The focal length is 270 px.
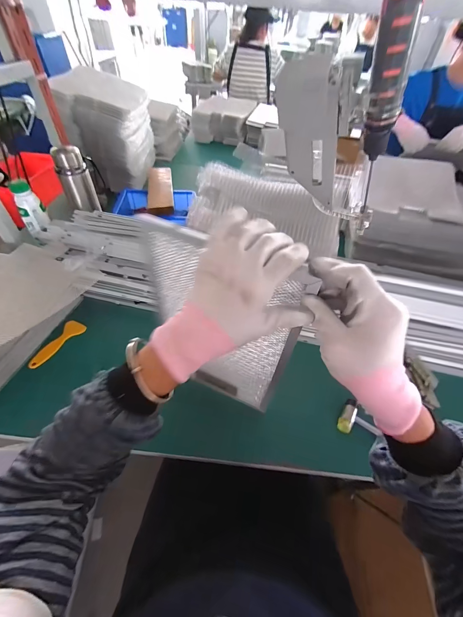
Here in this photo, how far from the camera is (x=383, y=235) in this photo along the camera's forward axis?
0.781 metres

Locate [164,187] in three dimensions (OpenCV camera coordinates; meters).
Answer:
(-0.225, -0.408, 0.919)

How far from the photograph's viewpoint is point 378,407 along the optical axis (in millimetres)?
230

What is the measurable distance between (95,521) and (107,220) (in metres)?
1.122

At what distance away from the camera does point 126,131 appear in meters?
0.994

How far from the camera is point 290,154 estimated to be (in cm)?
37.0

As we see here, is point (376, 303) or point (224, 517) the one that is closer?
point (376, 303)

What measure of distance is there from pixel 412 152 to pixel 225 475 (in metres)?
1.601

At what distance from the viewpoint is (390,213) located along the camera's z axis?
755 millimetres

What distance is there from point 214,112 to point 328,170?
4.867ft

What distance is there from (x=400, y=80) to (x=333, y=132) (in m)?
0.076

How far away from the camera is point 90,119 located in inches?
36.57

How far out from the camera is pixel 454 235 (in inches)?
28.23

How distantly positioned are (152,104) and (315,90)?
1.309 meters

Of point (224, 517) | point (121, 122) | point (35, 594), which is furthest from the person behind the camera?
point (121, 122)

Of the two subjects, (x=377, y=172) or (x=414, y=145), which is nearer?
(x=377, y=172)

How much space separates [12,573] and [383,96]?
0.523m

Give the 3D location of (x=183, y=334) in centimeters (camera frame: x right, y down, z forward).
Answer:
(-4.4, 2.4, 25.3)

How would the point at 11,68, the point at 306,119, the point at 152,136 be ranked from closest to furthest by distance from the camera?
1. the point at 306,119
2. the point at 11,68
3. the point at 152,136

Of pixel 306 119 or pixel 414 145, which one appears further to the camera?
pixel 414 145

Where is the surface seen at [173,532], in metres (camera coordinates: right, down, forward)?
(-0.110, 0.426, 0.518)

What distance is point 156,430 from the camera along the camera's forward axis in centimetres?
27.3

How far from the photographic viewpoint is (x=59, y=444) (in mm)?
259
